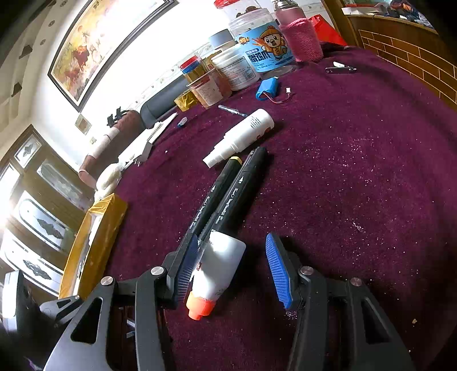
Measure the width of the white plastic bottle near (251, 129) from the image.
(A) 2.9 centimeters
(B) 1.3 centimeters
-> (A) 2.9 centimeters
Which of the two, the blue battery pack or the white plastic bottle near (251, 129), is further from the camera?
(A) the white plastic bottle
(B) the blue battery pack
-> (B) the blue battery pack
Can you tell how far the glue bottle near (222, 254) is from the camera?
(A) 11.1 centimeters
(B) 16.7 centimeters
-> (A) 11.1 centimeters
